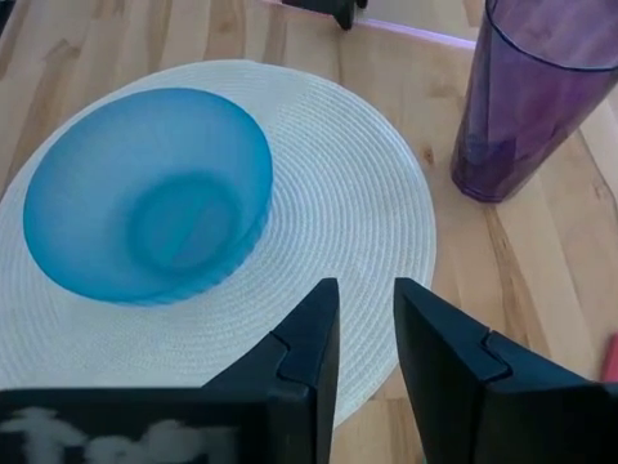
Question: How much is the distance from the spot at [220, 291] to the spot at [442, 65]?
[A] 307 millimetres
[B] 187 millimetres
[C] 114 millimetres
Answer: [A]

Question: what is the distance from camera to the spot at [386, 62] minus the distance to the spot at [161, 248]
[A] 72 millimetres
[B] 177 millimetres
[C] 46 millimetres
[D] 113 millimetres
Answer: [A]

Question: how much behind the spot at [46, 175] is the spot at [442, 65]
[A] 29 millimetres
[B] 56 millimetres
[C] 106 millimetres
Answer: [C]

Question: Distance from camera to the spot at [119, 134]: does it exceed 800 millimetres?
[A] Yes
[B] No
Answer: [B]

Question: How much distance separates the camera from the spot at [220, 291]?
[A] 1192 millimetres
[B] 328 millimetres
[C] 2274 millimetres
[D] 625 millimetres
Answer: [B]

